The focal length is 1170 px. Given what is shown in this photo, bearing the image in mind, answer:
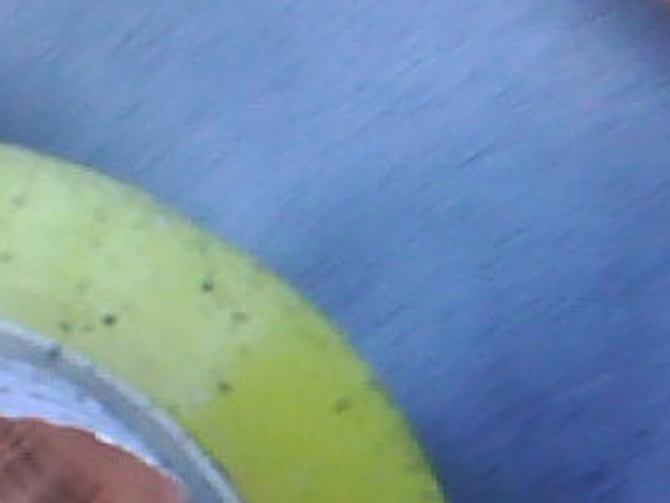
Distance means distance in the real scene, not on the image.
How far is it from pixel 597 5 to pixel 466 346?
0.360 feet

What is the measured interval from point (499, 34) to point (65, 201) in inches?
10.36

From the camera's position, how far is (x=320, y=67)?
35.0cm

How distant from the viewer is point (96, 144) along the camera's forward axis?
352 mm

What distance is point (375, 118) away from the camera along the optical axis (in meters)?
0.338

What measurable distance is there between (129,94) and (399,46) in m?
0.082

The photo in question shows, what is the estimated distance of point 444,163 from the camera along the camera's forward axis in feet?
1.074

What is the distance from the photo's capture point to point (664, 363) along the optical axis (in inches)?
11.39

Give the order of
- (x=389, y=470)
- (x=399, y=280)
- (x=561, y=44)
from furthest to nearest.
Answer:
1. (x=561, y=44)
2. (x=399, y=280)
3. (x=389, y=470)

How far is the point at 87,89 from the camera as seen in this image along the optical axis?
362mm

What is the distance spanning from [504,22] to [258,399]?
0.268m

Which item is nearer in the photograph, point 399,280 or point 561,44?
point 399,280

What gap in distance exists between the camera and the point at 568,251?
30.8 centimetres

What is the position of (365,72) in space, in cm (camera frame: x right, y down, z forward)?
(0.9, -5.2, 34.6)

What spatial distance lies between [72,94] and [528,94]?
5.40 inches

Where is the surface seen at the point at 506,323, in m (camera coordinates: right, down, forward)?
(0.044, 0.019, 0.303)

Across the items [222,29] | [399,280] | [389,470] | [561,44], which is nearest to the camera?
[389,470]

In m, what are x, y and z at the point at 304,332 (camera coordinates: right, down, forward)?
(-0.003, 0.007, 0.097)

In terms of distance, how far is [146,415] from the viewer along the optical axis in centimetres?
9.1

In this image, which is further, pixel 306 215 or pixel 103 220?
pixel 306 215

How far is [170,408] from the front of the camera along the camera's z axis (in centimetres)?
9.1

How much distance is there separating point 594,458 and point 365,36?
0.143m

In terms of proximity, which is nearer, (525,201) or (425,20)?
(525,201)
